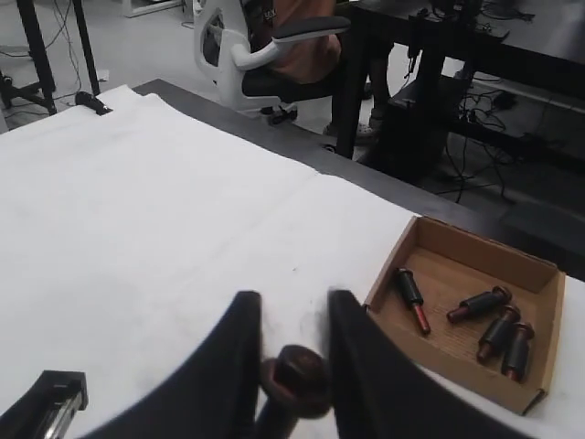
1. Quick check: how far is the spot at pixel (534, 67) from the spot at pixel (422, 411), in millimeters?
Roughly 1255 mm in a straight line.
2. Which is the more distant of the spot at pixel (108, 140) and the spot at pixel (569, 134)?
the spot at pixel (569, 134)
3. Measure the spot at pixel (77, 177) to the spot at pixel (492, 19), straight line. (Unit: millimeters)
Somewhere around 1193 mm.
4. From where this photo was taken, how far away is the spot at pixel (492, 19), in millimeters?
Roughly 1276 mm.
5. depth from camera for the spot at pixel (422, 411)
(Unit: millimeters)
Roughly 67 mm from the viewpoint.
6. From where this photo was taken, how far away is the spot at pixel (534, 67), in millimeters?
The spot at pixel (534, 67) sits about 1120 mm away.
